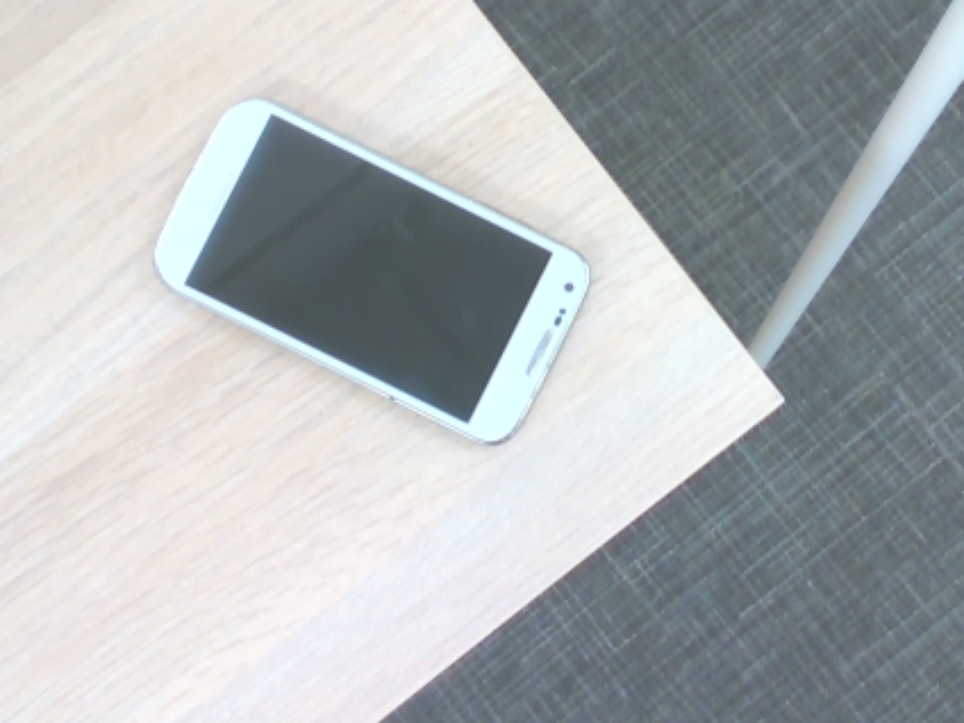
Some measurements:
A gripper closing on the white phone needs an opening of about 7 centimetres.
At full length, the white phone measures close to 13 centimetres.
